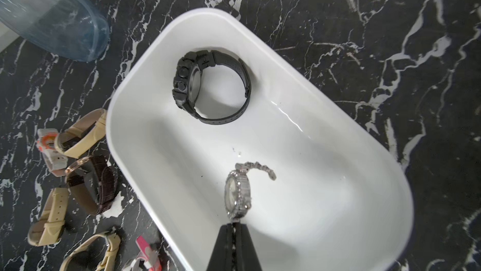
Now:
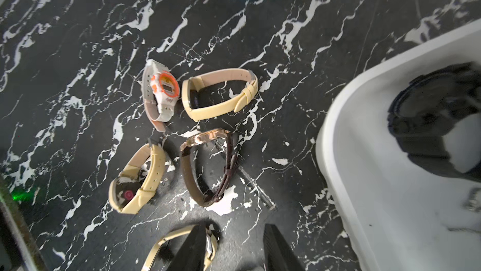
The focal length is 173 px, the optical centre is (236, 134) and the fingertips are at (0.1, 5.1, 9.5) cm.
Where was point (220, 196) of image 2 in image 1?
[104, 203]
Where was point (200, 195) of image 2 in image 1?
[96, 209]
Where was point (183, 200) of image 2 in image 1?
[92, 218]
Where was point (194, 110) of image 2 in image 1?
[67, 150]
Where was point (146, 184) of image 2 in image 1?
[50, 217]
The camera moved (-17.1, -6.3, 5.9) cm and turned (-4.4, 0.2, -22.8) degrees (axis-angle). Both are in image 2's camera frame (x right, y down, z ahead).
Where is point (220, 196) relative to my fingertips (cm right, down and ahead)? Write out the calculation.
In image 1: (104, 203)
Lens distortion: small
Without the rotation = (104, 203) rotated by (4.4, -0.2, 22.8) degrees = (91, 133)
Parallax in x = 91 − 220 = -129 px
Pixels from centre = 91 − 236 = -145 px
Depth = (focal length × move right − pixels from centre × move ahead) ÷ parallax = (173 × (-17.1) − (-145) × 5.9) ÷ (-129) = (-2958.3 − (-855.5)) ÷ (-129) = -2102.8 ÷ (-129) = 16.3 cm
Right of the camera ≈ -1.5 cm
Down from the camera ≈ 5.5 cm
From the fingertips = (right, down, depth) − fingertips = (-1.5, 5.5, 16.3) − (0.1, 5.1, 9.5) = (-1.6, 0.4, 6.8) cm
Is that point where the fingertips would close? no
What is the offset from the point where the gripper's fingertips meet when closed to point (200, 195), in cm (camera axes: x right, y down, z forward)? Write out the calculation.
In image 1: (96, 209)
Lens distortion: small
Without the rotation = (96, 209) rotated by (4.4, -0.2, 22.8) degrees = (82, 136)
Parallax in x = 82 − 200 = -118 px
Pixels from centre = 82 − 236 = -154 px
Depth = (focal length × move right − pixels from centre × move ahead) ÷ parallax = (173 × (-17.1) − (-154) × 5.9) ÷ (-118) = (-2958.3 − (-908.6)) ÷ (-118) = -2049.7 ÷ (-118) = 17.4 cm
Right of the camera ≈ -3.6 cm
Down from the camera ≈ 5.7 cm
From the fingertips = (right, down, depth) − fingertips = (-3.6, 5.7, 17.4) − (0.1, 5.1, 9.5) = (-3.7, 0.6, 7.9) cm
Is that point where the fingertips would close? no
